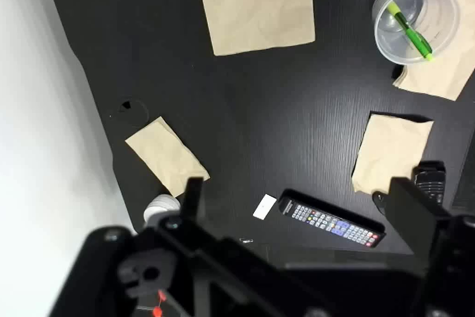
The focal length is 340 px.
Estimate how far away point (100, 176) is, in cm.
82.5
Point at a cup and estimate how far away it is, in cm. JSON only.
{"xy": [428, 5], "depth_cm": 45.8}
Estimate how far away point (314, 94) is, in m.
0.580
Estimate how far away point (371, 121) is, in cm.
58.5
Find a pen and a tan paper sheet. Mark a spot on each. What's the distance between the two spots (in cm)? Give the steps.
Pen: at (418, 41), depth ≈ 42.0 cm
Tan paper sheet: at (259, 17), depth ≈ 52.8 cm
Gap across the image ≈ 20.1 cm
Depth gap = 52.8 - 42.0 = 10.8 cm
Straight-line distance = √(gap across the image² + depth gap²) = √(20.1² + 10.8²) = 22.8 cm
